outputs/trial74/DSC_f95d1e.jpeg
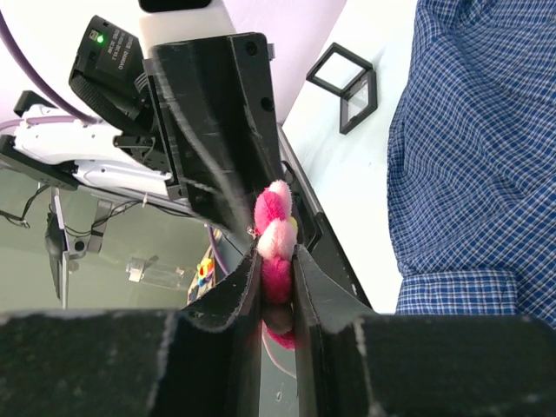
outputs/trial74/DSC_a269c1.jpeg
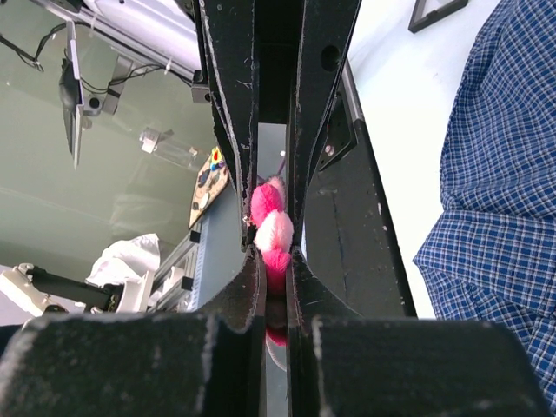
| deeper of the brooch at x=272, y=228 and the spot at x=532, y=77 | spot at x=532, y=77 |
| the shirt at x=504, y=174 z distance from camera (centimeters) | 25 |
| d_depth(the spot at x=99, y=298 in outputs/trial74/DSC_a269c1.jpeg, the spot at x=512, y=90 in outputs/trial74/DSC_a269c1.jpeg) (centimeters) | 65 |
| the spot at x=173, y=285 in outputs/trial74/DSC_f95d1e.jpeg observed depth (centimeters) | 105 |
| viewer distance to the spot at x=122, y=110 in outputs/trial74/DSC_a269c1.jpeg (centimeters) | 97 |
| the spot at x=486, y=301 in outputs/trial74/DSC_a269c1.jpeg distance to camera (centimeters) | 23 |
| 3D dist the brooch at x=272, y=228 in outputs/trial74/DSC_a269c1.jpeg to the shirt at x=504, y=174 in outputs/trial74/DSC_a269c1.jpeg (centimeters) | 21 |
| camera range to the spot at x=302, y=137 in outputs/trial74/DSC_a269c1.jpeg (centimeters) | 14 |
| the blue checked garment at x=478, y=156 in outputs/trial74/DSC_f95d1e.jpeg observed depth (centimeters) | 28 |
